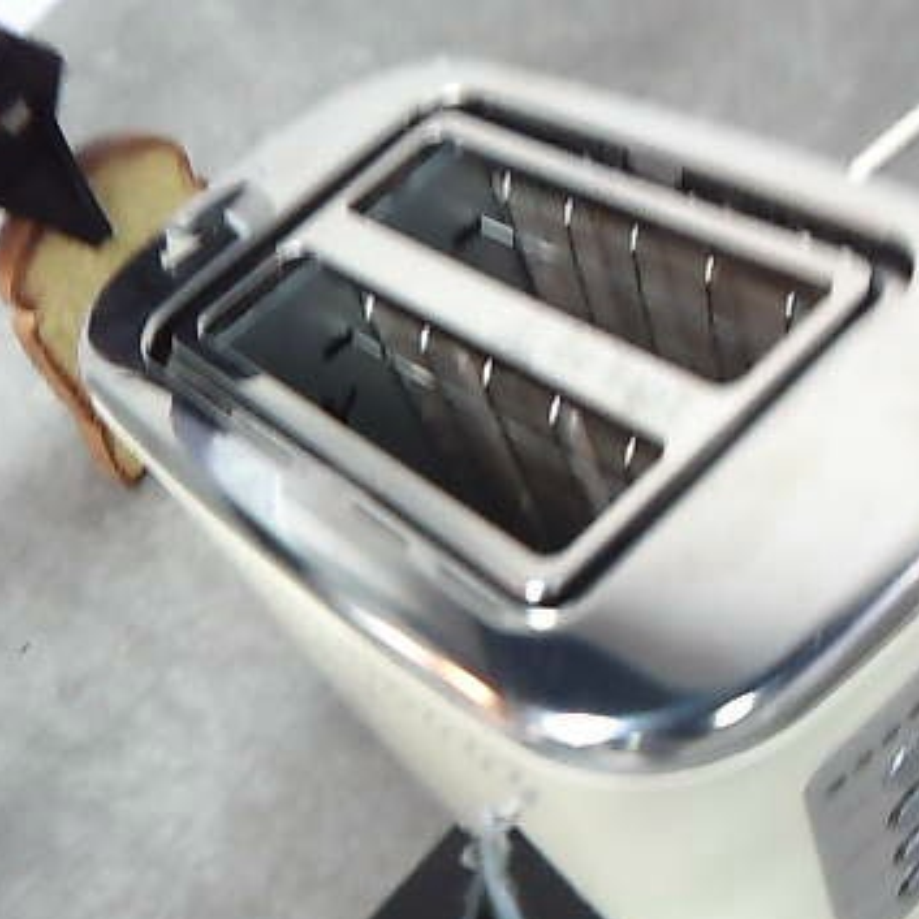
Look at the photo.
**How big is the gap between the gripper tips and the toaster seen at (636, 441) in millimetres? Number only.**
129

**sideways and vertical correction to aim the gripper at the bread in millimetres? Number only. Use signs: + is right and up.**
[-192, 29]

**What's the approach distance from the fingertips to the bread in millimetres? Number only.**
404

